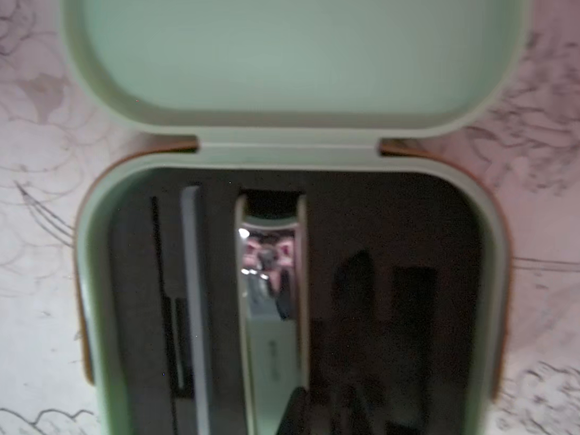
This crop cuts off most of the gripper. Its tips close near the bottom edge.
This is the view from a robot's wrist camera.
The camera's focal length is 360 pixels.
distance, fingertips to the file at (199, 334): 39 millimeters
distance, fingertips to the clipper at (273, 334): 23 millimeters
